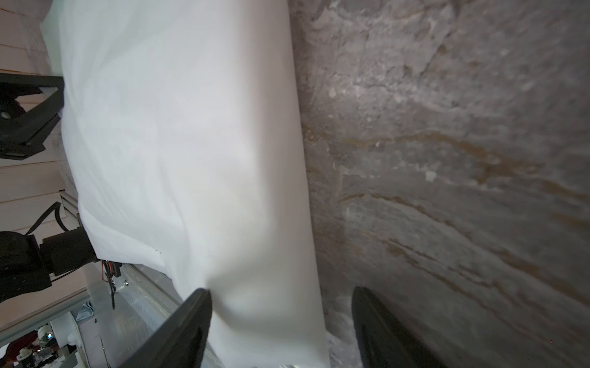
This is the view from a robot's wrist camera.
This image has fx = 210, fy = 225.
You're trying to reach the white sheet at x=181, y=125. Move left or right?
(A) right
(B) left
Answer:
(B)
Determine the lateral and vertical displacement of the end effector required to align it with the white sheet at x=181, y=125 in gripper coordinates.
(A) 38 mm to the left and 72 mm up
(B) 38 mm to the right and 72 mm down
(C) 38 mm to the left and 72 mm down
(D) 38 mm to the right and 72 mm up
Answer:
(A)
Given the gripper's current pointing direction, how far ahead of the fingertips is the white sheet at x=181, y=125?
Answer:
12 mm.
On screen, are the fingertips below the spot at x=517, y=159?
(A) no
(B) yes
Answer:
(B)
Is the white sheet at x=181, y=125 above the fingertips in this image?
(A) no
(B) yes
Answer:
(B)
